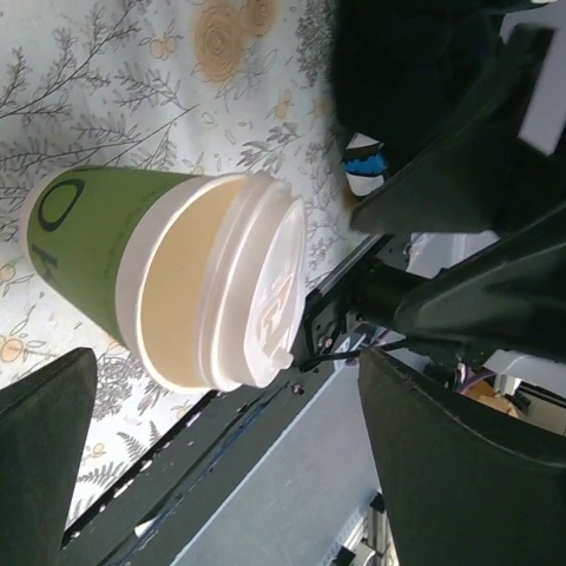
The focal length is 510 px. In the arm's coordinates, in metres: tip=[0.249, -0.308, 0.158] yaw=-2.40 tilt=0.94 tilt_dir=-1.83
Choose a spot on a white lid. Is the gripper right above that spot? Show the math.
White lid: at (254, 291)
Spot straight below the gripper: (147, 313)
Error right in the picture ~ 0.027 m
Error up in the picture ~ 0.007 m
Picture right, in the arm's axes = (cos(yaw), sin(yaw)) = (cos(-2.40), sin(-2.40)) = (-0.737, -0.675)
Picture up, in the arm's axes = (-sin(yaw), cos(yaw)) = (0.675, -0.737)
Move = error right * picture right + error up * picture up = 0.027 * (-0.737, -0.675) + 0.007 * (0.675, -0.737) = (-0.015, -0.023) m
New position = tip + move = (0.249, -0.308) + (-0.015, -0.023) = (0.234, -0.331) m
Distance to move = sqrt((-0.015)**2 + (-0.023)**2) = 0.027 m
Lined up (within 0.02 m)? 0.027 >= 0.02, so no
